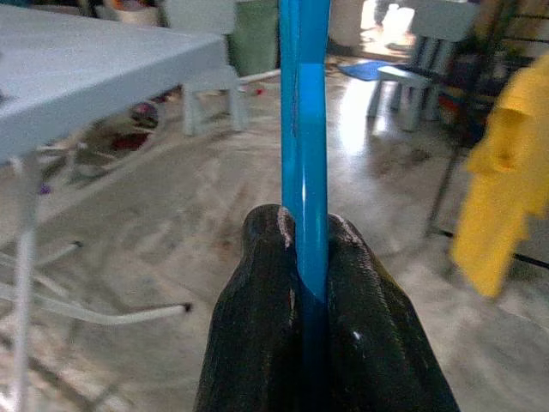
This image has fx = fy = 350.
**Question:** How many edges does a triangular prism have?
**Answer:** Nine edges

**Question:** From where this photo was taken, how far away is pixel (x=365, y=264), in centimetres?
**Answer:** 6.8 cm.

**Question:** camera to pixel (x=39, y=103) longer than camera to pixel (x=476, y=385)?
**Answer:** No.

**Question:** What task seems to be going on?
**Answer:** The gripper seems to be holding a long blue object upright, but the exact task isn't clear.

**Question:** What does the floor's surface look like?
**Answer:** The floor is grayish and blotchy, with a shiny patch where light reflects off it.

**Question:** Work out how far the blue bar at (x=304, y=129) is from the camera's viewpoint. Give it in centimetres.
**Answer:** 7.5 cm.

**Question:** how far between the blue bar at (x=304, y=129) and pixel (x=425, y=289)
Give it in centimetres.
**Answer:** 108.6 cm.

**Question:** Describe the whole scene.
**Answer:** Two dark gripper fingers are around a long, glossy blue object in a cluttered room with a gray floor. A light-colored table stands on the left, with pale chairs in the background. Something yellow hangs on the right near a dark metal frame.

